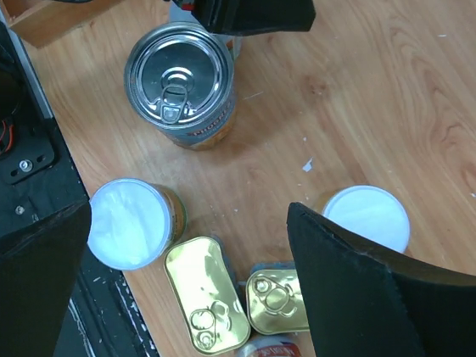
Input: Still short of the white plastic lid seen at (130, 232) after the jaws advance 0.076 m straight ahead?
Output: No
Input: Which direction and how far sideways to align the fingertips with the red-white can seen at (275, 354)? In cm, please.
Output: right 6.2
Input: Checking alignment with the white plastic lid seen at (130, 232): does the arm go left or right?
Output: left
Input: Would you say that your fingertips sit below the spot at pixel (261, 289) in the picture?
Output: No
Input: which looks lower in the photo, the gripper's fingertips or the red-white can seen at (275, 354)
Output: The red-white can seen at (275, 354)
